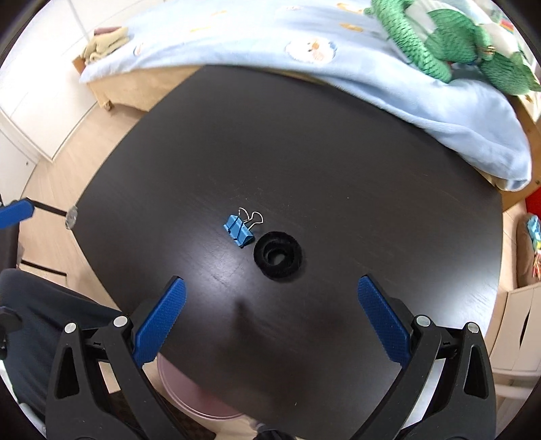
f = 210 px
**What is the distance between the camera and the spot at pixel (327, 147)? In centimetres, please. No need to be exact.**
21

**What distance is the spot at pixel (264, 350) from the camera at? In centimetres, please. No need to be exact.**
15

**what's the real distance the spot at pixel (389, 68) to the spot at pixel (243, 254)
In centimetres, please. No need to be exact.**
31

